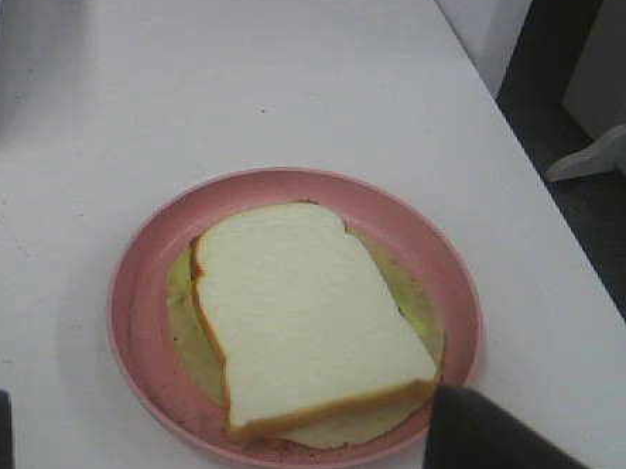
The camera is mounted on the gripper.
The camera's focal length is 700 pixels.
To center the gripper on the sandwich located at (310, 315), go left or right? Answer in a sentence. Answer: For alignment with the sandwich located at (310, 315), the direction of travel is right.
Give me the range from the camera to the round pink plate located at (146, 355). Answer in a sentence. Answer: From the lens, the round pink plate located at (146, 355) is about 404 mm away.
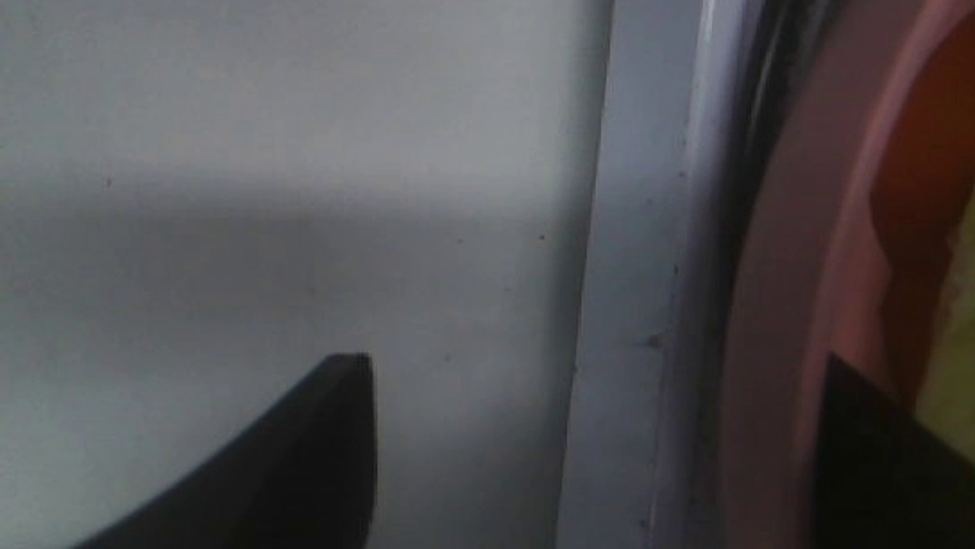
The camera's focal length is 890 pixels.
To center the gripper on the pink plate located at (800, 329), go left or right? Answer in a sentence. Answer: For alignment with the pink plate located at (800, 329), the direction of travel is right.
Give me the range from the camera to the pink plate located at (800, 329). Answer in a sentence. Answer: From the lens, the pink plate located at (800, 329) is about 114 mm away.
